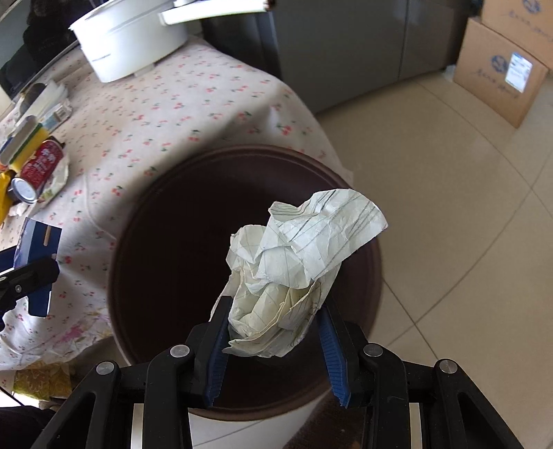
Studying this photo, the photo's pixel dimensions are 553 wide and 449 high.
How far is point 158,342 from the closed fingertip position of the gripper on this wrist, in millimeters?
184

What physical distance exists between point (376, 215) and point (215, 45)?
84.5cm

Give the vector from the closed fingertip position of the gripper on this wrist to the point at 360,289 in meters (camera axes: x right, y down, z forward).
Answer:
(0.069, 0.011, 0.067)

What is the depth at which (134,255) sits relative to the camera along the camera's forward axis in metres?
0.242

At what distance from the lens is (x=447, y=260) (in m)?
0.426

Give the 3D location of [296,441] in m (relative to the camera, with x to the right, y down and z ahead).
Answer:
(0.033, 0.350, 0.310)

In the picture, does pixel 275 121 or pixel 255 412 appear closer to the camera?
pixel 255 412

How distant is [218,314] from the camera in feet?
0.322

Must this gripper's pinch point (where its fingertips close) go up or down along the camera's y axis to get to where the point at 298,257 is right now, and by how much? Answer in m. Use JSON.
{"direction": "up", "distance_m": 0.027}

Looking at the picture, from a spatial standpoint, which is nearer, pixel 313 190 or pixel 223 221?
pixel 313 190

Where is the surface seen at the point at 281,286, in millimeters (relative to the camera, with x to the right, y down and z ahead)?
(2, 22, 100)

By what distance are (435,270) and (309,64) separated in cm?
50.5

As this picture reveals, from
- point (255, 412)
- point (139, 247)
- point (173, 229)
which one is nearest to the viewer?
point (255, 412)

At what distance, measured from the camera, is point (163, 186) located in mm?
247

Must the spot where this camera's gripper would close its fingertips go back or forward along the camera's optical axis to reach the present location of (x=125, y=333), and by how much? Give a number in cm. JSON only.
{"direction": "forward", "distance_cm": 6.2}

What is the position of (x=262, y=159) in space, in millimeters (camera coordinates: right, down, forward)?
(-15, -77, 255)

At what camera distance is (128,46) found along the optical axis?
29.8cm

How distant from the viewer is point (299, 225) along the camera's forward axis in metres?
0.101

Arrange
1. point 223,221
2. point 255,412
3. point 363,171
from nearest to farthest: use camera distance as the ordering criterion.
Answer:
1. point 255,412
2. point 223,221
3. point 363,171

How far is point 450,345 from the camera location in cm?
36.0

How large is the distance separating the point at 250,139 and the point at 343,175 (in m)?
0.220

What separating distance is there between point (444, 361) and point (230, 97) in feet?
0.982

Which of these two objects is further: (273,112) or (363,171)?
(363,171)

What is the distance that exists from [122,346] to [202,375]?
0.171 meters

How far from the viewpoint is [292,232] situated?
0.331 ft

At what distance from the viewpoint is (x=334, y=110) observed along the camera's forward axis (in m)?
0.630

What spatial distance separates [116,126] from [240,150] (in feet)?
0.654
